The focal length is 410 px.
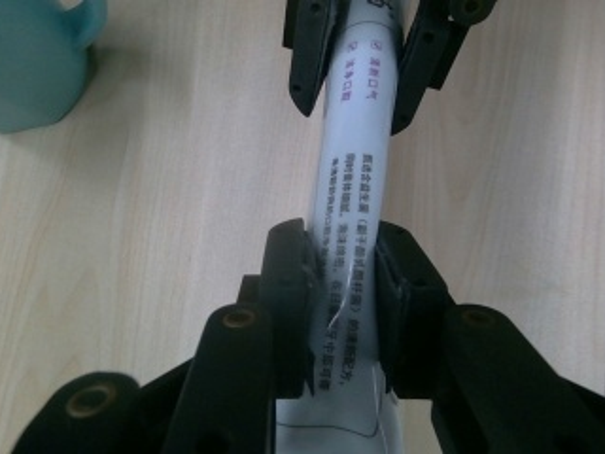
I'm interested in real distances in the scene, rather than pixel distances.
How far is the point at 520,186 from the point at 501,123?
0.099ft

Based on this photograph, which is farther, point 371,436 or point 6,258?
point 6,258

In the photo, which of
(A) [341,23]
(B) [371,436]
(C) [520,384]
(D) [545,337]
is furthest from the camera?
(D) [545,337]

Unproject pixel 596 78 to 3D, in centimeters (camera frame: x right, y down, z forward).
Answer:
(13.6, -6.9, 19.0)

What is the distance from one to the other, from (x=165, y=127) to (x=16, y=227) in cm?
8.8

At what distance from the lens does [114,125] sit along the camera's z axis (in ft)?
0.646

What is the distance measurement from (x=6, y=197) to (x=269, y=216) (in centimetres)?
13.0

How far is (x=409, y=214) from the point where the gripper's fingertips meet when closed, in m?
0.086

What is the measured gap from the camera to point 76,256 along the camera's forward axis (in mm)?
193

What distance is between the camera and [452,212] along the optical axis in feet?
0.613

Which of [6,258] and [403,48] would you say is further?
[6,258]

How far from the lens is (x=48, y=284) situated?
19.2cm

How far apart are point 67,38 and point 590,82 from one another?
236mm

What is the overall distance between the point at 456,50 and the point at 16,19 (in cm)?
15.3

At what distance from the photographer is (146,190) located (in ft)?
0.636

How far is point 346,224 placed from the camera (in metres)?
0.082

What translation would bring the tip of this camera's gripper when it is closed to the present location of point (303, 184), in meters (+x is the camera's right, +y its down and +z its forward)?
(-0.008, -0.026, 0.079)

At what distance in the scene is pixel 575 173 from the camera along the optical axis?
0.611 feet

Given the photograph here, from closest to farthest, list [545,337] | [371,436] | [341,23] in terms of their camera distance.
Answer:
[371,436] < [341,23] < [545,337]

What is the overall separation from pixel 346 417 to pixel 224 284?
118 mm

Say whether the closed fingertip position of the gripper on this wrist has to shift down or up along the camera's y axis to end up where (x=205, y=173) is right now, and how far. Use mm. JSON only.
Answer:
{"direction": "up", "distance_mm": 32}

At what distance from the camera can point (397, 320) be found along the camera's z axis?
7.2 centimetres

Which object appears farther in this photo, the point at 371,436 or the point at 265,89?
the point at 265,89

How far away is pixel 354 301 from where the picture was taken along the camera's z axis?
8.2 cm

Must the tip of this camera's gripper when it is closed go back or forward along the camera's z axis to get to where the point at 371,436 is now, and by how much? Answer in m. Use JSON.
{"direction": "back", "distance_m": 0.032}

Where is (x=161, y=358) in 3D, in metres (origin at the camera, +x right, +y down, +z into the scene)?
(-0.065, 0.061, 0.188)

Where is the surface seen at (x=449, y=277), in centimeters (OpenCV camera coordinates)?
(6.6, 2.2, 18.4)
